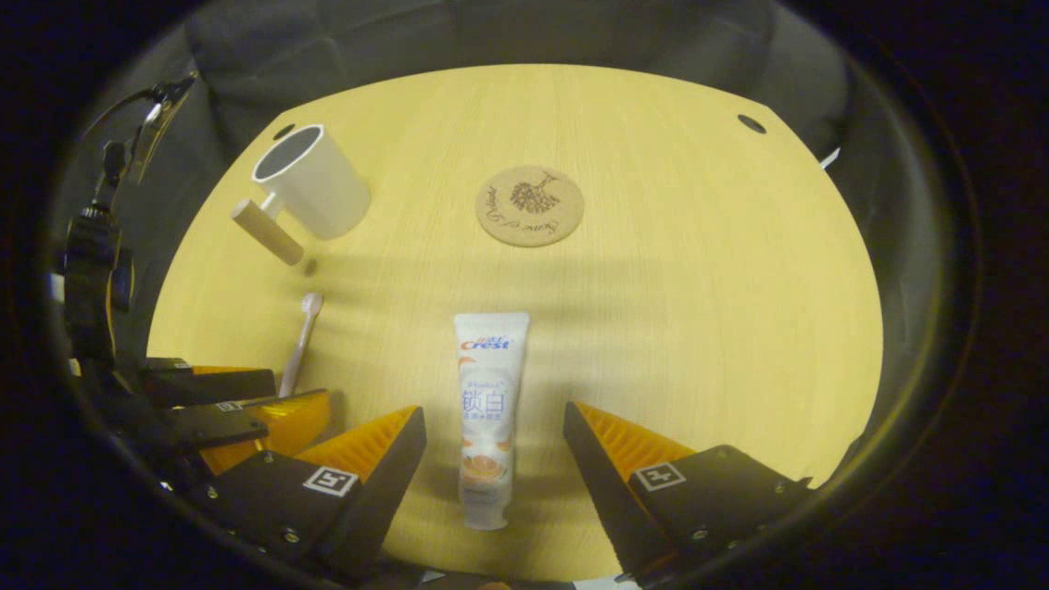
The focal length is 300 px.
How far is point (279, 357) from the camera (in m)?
0.201
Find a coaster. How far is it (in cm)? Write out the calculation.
Pixel: (528, 200)
Opposite edges: (475, 206), (583, 206)
Apparent span = 583 - 475 = 108 px
True span ≈ 8.9 cm
Depth = focal length · true span / apparent span = 300 · 8.9 / 108 = 24.7 cm
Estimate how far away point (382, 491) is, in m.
0.074
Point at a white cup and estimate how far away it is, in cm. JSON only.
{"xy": [306, 174], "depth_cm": 17.5}
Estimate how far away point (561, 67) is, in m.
0.371
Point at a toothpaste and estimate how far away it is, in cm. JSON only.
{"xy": [491, 332], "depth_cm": 18.1}
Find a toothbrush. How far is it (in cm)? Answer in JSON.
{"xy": [310, 304], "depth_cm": 21.1}
